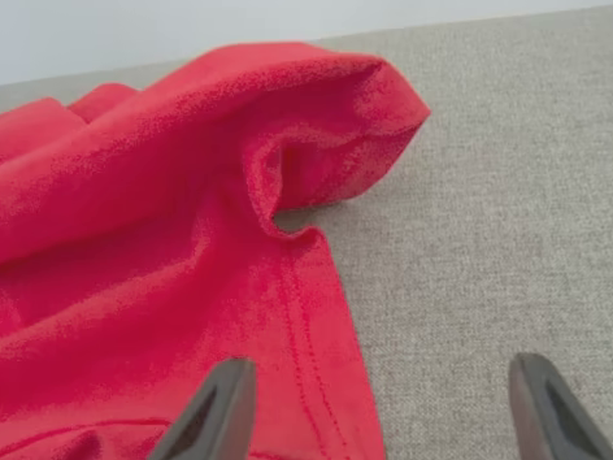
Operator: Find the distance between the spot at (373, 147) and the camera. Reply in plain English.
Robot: Relative to the camera, the spot at (373, 147) sits at a depth of 19.8 cm.
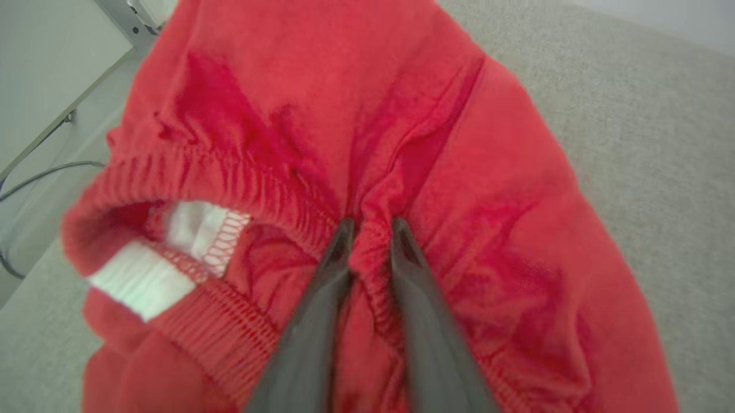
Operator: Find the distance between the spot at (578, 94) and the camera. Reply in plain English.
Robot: Relative to the camera, the spot at (578, 94) sits at a depth of 11.3 cm.
